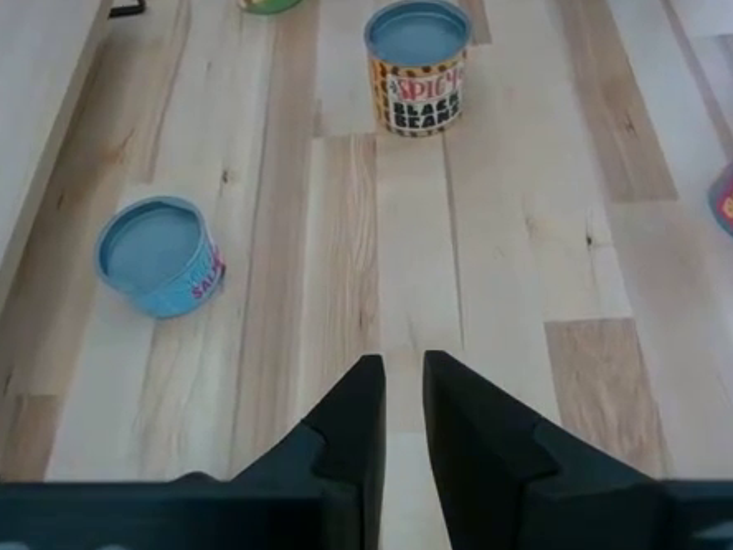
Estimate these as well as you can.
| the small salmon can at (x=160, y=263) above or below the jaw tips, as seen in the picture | above |
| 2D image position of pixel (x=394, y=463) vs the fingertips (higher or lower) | lower |
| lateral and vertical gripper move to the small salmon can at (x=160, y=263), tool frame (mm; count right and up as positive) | [-120, -39] |
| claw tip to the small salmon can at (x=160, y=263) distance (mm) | 232 |
